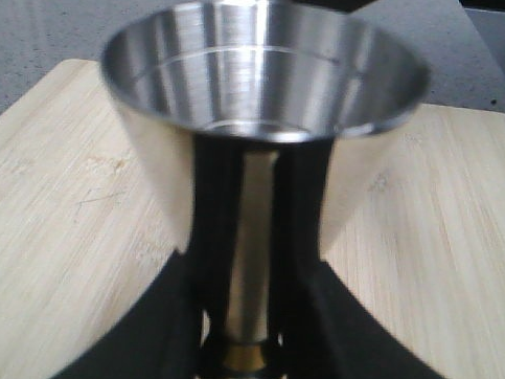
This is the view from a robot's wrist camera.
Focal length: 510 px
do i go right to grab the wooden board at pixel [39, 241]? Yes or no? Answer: no
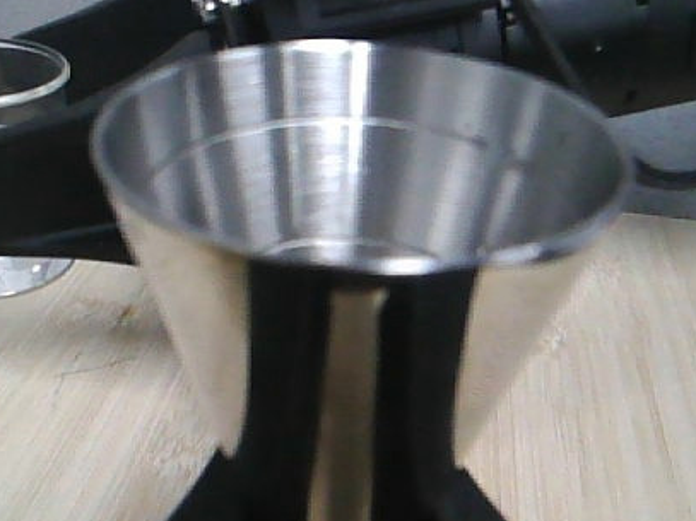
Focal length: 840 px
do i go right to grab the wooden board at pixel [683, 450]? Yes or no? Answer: yes
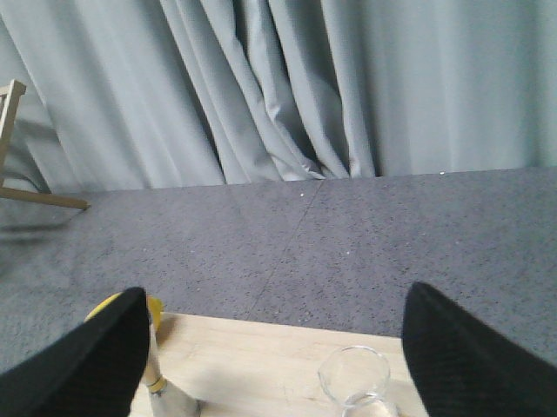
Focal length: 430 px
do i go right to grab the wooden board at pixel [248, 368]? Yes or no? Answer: no
